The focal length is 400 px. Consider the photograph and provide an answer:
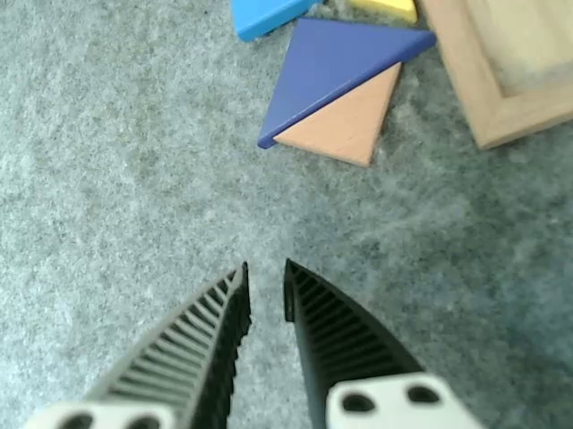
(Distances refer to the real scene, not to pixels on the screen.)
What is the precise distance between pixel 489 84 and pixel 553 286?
0.060 meters

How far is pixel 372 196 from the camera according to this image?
13.7cm

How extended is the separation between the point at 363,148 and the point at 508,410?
0.291 feet

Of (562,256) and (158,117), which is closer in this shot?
(562,256)

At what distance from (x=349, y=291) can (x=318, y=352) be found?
0.175 ft

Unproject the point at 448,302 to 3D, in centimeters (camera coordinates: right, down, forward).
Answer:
(5.1, 2.7, 12.5)

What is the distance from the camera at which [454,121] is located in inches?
5.00

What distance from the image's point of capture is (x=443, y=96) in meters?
0.129

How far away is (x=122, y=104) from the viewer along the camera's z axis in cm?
18.9

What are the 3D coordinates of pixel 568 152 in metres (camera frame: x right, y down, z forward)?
(0.080, -0.018, 0.114)

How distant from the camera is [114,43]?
0.194 metres

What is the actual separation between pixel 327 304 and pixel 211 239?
0.074m

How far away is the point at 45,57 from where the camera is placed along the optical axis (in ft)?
0.704

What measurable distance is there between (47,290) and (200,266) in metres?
0.094

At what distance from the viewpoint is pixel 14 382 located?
0.209 metres

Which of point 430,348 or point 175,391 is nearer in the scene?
point 175,391

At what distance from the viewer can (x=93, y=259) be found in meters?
0.191

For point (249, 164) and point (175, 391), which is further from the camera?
point (249, 164)

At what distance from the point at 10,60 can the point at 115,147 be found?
3.99 inches

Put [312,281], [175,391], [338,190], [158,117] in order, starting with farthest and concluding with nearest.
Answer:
[158,117]
[338,190]
[312,281]
[175,391]

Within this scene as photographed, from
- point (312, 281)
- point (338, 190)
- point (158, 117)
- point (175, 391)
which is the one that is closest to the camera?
point (175, 391)

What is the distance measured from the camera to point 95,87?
19.7cm

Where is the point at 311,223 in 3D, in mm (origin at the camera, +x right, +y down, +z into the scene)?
(10, 3, 145)
